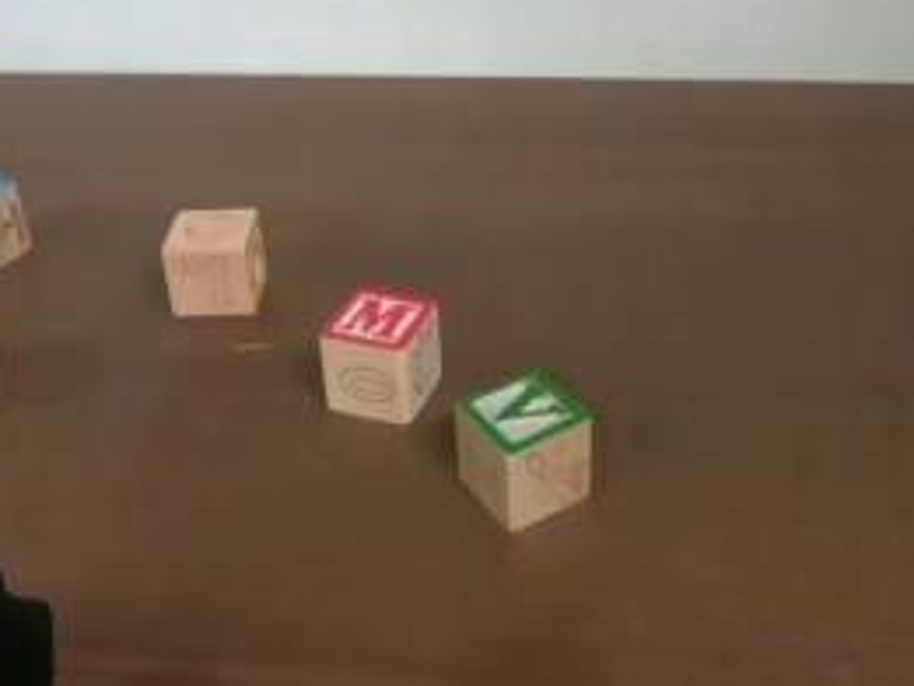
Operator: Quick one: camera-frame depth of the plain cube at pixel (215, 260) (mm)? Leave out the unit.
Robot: 414
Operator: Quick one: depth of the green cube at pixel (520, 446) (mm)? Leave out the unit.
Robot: 322
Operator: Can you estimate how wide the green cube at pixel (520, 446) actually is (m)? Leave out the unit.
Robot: 0.043
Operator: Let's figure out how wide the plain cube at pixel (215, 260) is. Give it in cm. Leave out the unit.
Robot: 3.6
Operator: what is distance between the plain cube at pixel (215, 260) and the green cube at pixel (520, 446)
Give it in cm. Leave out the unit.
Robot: 15.5
